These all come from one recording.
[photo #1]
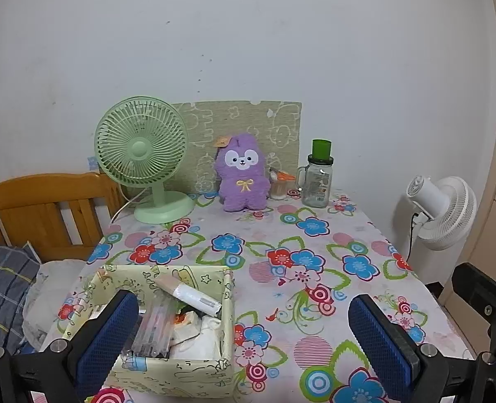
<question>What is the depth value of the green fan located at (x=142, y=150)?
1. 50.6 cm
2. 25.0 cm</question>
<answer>1. 50.6 cm</answer>
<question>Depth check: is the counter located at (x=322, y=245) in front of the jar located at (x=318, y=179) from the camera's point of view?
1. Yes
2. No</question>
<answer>1. Yes</answer>
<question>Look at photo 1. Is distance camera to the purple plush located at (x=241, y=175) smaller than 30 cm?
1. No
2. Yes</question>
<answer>1. No</answer>
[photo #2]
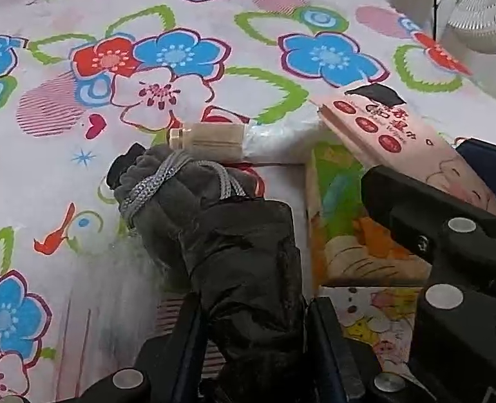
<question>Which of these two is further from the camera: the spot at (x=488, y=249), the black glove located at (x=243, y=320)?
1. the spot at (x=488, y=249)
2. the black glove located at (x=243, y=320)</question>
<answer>2. the black glove located at (x=243, y=320)</answer>
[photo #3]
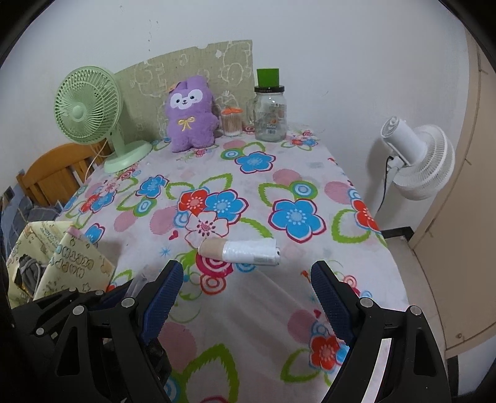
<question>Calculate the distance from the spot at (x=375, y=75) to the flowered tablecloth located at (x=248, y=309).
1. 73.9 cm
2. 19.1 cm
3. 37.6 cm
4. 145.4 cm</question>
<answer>1. 73.9 cm</answer>
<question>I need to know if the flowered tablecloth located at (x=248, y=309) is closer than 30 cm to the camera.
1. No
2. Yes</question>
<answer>2. Yes</answer>
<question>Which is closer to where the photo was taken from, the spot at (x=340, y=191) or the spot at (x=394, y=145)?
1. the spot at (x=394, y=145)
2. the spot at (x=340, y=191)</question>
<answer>2. the spot at (x=340, y=191)</answer>
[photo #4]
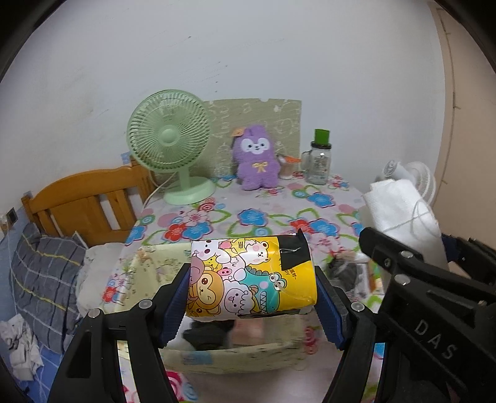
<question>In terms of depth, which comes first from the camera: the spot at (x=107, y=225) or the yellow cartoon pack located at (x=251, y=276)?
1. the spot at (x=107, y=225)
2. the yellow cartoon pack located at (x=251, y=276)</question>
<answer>2. the yellow cartoon pack located at (x=251, y=276)</answer>
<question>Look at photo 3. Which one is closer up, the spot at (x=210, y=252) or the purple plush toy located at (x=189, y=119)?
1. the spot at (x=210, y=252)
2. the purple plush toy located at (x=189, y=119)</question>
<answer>1. the spot at (x=210, y=252)</answer>
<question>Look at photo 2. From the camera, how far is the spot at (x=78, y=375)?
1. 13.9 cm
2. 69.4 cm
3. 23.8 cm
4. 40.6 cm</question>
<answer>1. 13.9 cm</answer>
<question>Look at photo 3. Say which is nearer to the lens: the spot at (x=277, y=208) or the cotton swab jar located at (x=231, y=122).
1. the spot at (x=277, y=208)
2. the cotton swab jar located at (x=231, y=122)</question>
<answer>1. the spot at (x=277, y=208)</answer>
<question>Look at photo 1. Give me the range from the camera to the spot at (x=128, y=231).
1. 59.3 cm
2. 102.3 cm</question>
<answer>1. 59.3 cm</answer>
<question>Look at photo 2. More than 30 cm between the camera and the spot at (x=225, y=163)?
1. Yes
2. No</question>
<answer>2. No</answer>
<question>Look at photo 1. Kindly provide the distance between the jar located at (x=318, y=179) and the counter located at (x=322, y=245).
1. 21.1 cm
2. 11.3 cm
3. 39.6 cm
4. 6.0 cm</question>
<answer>1. 21.1 cm</answer>
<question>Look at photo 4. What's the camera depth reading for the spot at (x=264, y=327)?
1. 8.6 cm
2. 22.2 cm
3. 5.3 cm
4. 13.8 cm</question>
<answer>2. 22.2 cm</answer>
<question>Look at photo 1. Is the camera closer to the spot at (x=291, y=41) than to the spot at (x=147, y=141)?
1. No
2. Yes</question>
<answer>1. No</answer>
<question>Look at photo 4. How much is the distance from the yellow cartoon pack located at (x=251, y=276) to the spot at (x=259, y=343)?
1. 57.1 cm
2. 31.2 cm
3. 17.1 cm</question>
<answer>3. 17.1 cm</answer>
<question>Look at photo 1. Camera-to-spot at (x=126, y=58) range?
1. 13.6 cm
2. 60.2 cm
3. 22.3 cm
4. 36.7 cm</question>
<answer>2. 60.2 cm</answer>
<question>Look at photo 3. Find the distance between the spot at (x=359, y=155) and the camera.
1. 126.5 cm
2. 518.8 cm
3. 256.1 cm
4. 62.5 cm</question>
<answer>4. 62.5 cm</answer>
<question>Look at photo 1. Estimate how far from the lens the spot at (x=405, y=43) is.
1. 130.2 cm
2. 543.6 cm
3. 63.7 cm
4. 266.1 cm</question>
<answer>3. 63.7 cm</answer>
